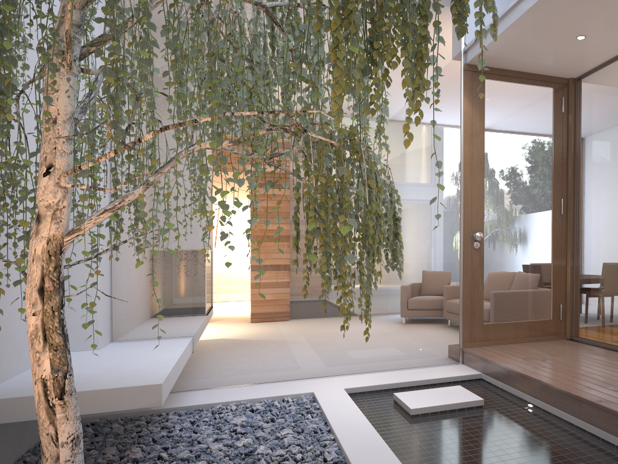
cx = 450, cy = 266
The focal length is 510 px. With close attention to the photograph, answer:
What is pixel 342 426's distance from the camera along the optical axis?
2.83 meters

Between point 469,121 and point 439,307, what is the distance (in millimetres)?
1621

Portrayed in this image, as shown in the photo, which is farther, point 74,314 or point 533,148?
point 533,148

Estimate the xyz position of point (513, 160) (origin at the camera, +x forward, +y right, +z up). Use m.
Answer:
(4.59, 0.54, 0.96)

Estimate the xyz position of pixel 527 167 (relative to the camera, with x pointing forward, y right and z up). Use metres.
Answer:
(4.65, 0.68, 0.90)

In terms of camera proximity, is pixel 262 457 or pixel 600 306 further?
pixel 600 306

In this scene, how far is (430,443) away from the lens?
2.69 metres

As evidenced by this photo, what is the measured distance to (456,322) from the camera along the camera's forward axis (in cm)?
440

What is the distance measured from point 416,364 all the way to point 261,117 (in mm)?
2593

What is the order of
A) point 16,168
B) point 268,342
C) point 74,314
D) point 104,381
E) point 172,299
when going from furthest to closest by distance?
1. point 268,342
2. point 172,299
3. point 74,314
4. point 104,381
5. point 16,168

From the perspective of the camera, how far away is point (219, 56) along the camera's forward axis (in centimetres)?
115

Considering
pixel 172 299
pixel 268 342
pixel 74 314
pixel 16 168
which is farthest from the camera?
pixel 268 342

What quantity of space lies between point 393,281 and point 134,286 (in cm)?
183

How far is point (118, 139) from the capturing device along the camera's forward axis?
1150 mm

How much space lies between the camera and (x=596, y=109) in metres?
4.50

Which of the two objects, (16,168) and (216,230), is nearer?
(16,168)

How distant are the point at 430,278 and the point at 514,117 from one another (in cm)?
164

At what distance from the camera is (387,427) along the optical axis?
9.67 ft

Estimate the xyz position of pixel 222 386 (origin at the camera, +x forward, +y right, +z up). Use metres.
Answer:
(3.70, -1.66, -0.88)

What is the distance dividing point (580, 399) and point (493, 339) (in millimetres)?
1704

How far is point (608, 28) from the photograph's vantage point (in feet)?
12.2

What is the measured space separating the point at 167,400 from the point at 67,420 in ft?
7.21

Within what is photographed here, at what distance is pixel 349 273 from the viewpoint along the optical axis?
195 cm
